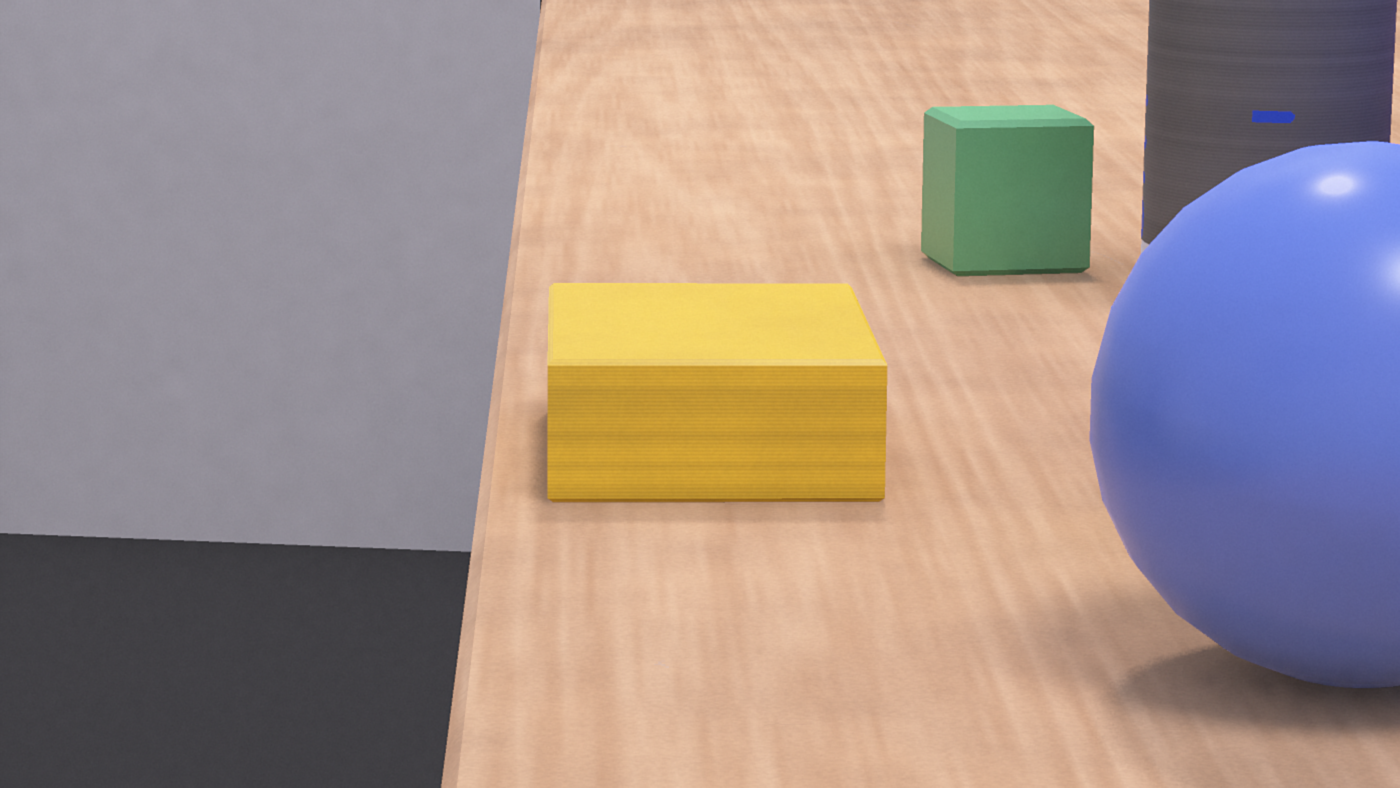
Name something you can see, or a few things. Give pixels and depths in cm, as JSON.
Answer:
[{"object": "block", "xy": [1007, 190], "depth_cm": 71.7}]

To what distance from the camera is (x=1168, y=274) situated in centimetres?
42.0

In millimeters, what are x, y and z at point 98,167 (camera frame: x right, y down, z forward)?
(-622, -234, 3649)

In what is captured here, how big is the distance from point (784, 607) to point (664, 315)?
98mm

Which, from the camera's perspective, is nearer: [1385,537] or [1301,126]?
[1385,537]

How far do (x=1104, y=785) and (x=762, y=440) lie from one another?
0.453 ft

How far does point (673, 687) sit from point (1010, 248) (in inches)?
11.89

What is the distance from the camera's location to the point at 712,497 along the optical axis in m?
0.526

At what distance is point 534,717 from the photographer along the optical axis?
420 mm

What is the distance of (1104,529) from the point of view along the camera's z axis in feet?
1.683

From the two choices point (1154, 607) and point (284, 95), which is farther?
point (284, 95)

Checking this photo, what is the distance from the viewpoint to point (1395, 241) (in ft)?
1.333

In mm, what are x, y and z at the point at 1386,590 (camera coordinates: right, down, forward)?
(79, 23, 407)

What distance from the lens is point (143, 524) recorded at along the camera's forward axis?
146.55 inches

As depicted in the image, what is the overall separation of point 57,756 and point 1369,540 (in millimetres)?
2678

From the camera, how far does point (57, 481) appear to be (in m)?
3.725

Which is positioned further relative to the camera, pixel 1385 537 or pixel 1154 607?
pixel 1154 607

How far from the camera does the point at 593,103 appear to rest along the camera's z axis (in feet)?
3.253
